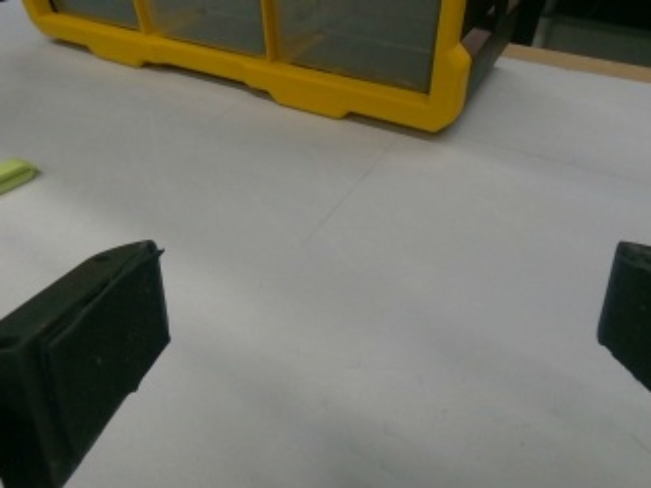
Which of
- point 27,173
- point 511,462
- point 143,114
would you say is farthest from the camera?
point 143,114

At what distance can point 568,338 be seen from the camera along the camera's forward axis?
6.69 inches

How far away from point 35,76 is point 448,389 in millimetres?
393

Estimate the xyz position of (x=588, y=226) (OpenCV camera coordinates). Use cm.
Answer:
(13.2, -0.9, 21.6)

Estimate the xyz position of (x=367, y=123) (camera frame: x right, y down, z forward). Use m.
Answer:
(0.028, -0.081, 0.296)

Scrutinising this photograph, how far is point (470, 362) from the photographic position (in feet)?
0.537

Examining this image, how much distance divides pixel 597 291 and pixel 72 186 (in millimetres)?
272

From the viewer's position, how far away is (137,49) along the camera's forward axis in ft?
1.181

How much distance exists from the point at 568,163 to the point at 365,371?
0.186m

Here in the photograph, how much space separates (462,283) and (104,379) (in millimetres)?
155

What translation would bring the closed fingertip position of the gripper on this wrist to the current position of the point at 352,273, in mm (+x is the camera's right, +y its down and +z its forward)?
(-1, 7, 87)

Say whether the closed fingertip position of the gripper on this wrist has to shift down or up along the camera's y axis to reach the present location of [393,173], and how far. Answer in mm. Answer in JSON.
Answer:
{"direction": "up", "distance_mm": 47}

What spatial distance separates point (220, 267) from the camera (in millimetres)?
204

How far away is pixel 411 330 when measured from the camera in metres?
0.175

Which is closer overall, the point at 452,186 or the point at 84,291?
the point at 84,291

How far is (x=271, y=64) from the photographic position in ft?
1.011

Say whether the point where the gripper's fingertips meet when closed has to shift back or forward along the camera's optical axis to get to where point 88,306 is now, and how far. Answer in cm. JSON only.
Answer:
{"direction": "back", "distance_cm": 4.4}

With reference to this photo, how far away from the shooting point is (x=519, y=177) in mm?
248

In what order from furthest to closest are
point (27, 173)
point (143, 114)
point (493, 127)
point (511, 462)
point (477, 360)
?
1. point (143, 114)
2. point (493, 127)
3. point (27, 173)
4. point (477, 360)
5. point (511, 462)

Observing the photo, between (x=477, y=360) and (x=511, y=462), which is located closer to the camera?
(x=511, y=462)

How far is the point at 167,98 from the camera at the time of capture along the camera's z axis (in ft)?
1.086

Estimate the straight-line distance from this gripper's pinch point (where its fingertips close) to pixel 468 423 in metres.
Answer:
0.074

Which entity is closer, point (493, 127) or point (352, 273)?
point (352, 273)

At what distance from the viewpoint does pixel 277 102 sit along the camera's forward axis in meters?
0.316

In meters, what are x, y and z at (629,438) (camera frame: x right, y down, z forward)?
(0.101, 0.065, 0.141)

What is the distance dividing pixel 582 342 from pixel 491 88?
0.759ft

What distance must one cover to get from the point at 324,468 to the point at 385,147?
193 millimetres
